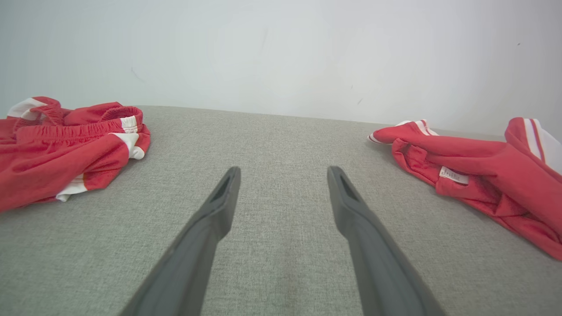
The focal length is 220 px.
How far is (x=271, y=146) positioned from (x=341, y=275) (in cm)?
19.1

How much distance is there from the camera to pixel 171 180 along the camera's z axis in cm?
23.2

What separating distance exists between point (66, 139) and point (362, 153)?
367 mm

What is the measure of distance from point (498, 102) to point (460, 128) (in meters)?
0.121

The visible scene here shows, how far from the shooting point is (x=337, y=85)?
0.560 m

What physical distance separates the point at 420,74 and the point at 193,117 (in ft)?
1.892

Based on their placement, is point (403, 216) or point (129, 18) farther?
point (129, 18)

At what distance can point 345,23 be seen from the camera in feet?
1.588

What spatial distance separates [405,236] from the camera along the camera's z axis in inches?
7.97

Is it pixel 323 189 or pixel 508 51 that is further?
pixel 508 51

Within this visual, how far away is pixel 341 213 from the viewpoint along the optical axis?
0.283 feet

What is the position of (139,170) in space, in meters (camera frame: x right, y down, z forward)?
(-0.165, 0.003, 0.240)

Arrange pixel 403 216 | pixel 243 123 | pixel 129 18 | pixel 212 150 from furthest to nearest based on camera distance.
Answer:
pixel 129 18 → pixel 243 123 → pixel 212 150 → pixel 403 216

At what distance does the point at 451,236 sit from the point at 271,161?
211 mm

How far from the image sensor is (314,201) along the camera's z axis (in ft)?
0.742

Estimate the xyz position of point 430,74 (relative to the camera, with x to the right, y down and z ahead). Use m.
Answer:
(0.394, -0.251, 0.551)

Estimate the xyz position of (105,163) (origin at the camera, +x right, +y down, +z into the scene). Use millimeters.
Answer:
(-184, -5, 212)

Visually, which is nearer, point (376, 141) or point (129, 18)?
point (376, 141)

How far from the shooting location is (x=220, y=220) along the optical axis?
0.082 metres

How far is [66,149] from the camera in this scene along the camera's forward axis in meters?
0.193

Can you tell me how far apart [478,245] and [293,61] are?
501 millimetres

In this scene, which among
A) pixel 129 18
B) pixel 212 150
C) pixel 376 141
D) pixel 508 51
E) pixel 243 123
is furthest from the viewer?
pixel 508 51

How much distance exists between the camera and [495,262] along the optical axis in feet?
0.621
